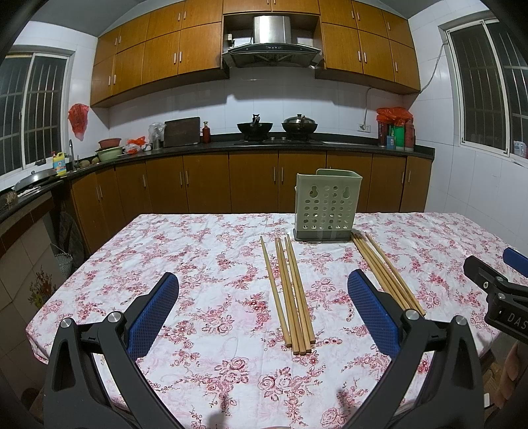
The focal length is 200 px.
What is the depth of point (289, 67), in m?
1.712
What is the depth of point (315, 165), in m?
1.534
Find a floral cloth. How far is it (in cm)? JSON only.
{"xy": [218, 364], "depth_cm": 17.4}
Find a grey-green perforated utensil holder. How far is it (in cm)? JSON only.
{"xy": [327, 195], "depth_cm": 39.1}
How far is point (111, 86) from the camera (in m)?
1.389
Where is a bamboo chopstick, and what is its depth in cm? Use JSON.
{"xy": [270, 271], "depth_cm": 33.3}
